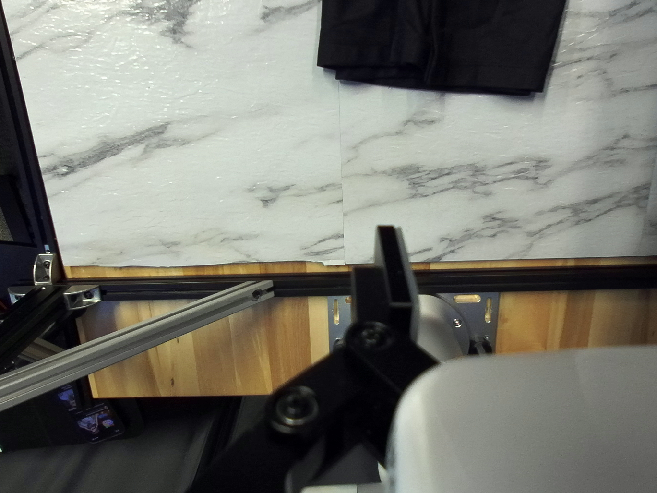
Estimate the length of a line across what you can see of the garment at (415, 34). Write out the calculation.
Physical span ≈ 20.8 cm
Edges: (320, 34), (556, 34)
Span in the image = 556 − 320 = 236 px
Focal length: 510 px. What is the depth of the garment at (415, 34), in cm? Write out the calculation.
Distance = focal length × physical span / span in the image = 510 × 20.8 / 236 = 44.9 cm
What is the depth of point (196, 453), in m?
0.99
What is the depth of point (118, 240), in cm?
53.8
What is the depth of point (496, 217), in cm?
51.8
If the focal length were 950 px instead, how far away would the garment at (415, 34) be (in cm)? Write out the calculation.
Distance = focal length × physical span / span in the image = 950 × 20.8 / 236 = 83.7 cm
